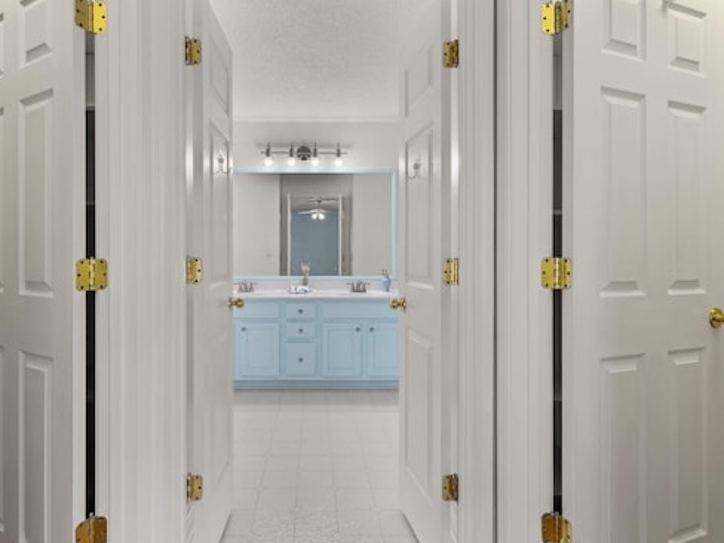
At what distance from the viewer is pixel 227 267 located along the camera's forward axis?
2263 millimetres

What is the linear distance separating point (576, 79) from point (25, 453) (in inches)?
75.2

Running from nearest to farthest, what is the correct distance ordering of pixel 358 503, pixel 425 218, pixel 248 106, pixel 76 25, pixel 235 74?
1. pixel 76 25
2. pixel 425 218
3. pixel 358 503
4. pixel 235 74
5. pixel 248 106

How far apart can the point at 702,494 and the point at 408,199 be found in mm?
1475

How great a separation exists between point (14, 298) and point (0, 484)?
589 mm

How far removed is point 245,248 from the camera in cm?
521

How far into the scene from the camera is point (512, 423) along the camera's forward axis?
1.59 m

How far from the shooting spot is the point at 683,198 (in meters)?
1.69

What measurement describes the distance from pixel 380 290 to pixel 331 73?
7.11 ft

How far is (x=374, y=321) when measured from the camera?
4.81 meters

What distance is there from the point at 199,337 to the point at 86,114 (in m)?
0.77

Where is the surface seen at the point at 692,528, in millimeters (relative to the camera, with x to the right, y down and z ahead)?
(1041, 811, 1729)

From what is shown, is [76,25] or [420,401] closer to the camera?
[76,25]

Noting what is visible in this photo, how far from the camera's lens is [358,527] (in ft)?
7.61

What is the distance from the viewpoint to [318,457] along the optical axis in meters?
3.16

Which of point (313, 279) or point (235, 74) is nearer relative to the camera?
point (235, 74)

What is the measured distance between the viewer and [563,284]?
153 centimetres

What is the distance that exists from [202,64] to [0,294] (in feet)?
3.19

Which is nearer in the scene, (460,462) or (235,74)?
(460,462)

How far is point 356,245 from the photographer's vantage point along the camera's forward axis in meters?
5.30

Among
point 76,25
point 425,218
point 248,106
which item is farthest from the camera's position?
point 248,106

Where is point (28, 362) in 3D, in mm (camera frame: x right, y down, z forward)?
(-978, 268, 1588)

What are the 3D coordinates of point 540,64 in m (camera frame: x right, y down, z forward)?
(0.51, -0.59, 1.55)
